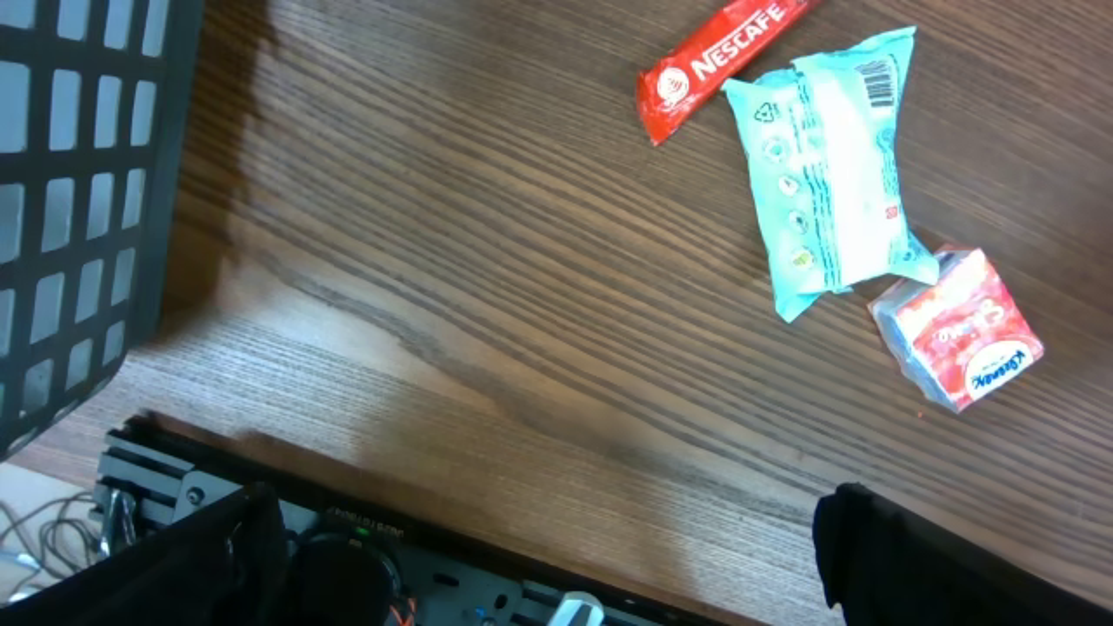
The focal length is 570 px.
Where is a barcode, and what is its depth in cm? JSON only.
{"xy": [875, 70], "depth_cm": 24.5}
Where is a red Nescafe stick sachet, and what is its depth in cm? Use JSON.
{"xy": [686, 79], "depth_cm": 26.8}
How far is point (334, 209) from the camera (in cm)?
29.7
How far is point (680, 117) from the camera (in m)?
0.275
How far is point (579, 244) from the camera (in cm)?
30.1
